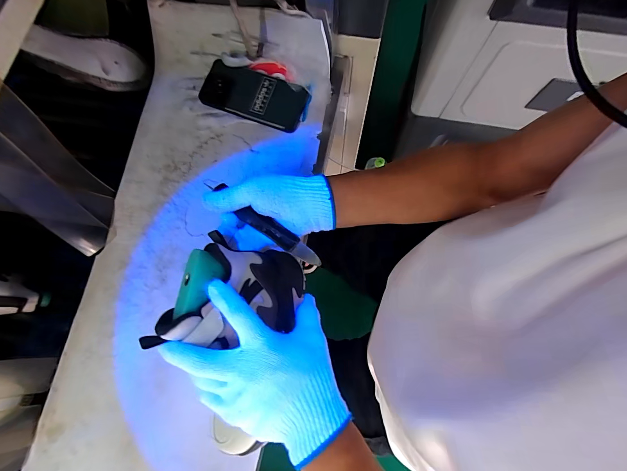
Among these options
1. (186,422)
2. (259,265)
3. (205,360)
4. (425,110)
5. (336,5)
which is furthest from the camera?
(425,110)

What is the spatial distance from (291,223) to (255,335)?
0.141 meters

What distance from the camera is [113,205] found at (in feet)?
1.505

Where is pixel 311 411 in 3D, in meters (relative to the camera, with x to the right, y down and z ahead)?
(-0.002, 0.166, 0.282)

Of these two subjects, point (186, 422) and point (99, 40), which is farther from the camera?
point (99, 40)

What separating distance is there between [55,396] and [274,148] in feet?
1.518

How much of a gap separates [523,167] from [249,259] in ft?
1.056

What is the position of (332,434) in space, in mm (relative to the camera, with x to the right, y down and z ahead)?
(18, 184, 277)

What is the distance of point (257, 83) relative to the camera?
1.568 feet

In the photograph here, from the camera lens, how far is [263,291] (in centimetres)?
34.1

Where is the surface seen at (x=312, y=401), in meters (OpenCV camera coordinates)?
(-0.001, 0.159, 0.286)

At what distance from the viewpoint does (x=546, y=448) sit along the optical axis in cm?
15.1

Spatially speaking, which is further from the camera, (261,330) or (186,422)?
(186,422)

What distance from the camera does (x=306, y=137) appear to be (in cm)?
47.0

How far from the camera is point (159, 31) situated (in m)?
0.488

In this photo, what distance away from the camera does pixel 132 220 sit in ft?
1.486

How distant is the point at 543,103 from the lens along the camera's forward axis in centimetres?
62.0

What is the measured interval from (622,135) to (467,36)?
442 millimetres

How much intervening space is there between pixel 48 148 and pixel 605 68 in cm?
87.1

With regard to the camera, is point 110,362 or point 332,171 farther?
point 332,171

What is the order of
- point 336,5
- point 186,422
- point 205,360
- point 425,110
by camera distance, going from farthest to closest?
1. point 425,110
2. point 336,5
3. point 186,422
4. point 205,360

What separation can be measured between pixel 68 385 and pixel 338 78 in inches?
25.43

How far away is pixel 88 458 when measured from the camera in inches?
15.11
